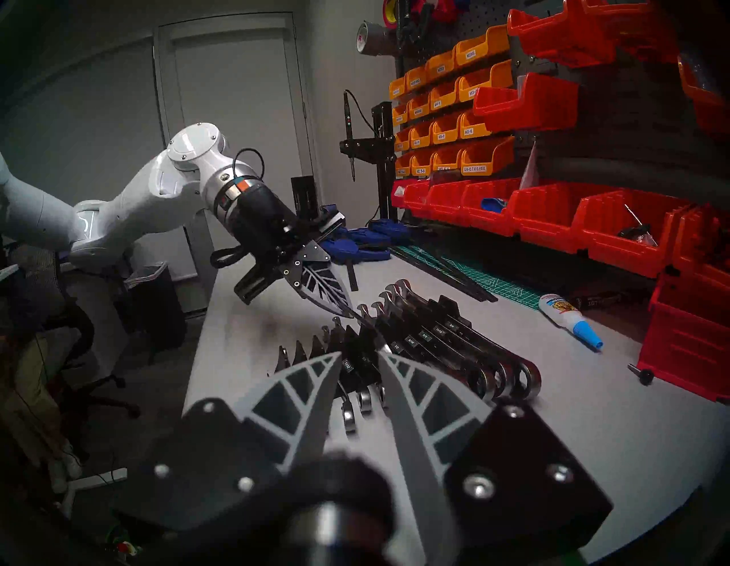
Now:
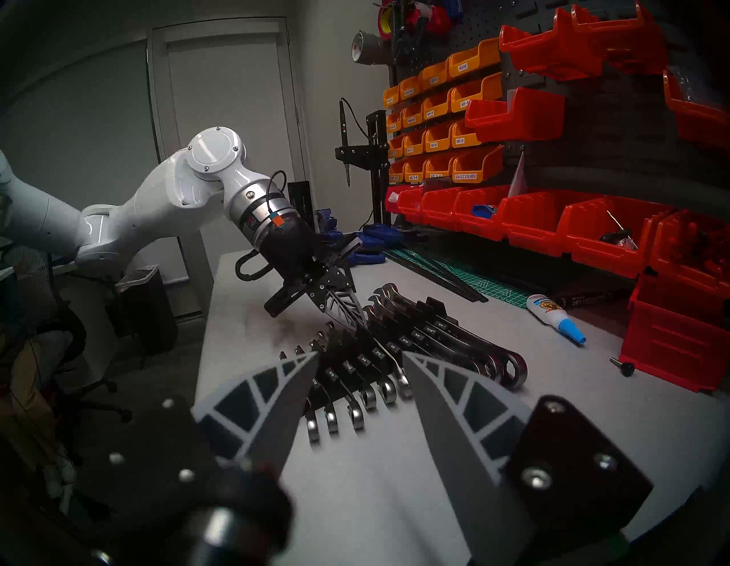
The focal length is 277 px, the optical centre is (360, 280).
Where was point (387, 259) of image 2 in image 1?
[392, 256]
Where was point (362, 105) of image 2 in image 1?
[368, 99]
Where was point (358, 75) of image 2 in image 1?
[366, 70]
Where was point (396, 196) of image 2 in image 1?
[402, 191]
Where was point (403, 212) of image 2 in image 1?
[410, 207]
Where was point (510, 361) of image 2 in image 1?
[522, 369]
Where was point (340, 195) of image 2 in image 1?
[348, 191]
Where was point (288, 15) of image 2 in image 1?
[295, 10]
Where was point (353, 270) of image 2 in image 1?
[357, 266]
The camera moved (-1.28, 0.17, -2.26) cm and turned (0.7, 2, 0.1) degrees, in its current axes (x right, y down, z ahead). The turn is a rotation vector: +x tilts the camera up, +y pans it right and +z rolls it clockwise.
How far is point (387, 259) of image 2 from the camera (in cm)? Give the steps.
In image 1: (392, 256)
Lens distortion: small
With the camera's turn undone = (392, 256) rotated by (-0.7, -2, -0.1) degrees = (382, 259)
Disparity in x = 382 − 387 = -5 px, too small to triangulate
Estimated depth ≈ 67.5 cm
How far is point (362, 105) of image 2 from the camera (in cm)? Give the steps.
In image 1: (368, 99)
Lens distortion: too large to triangulate
Estimated depth ≈ 124.7 cm
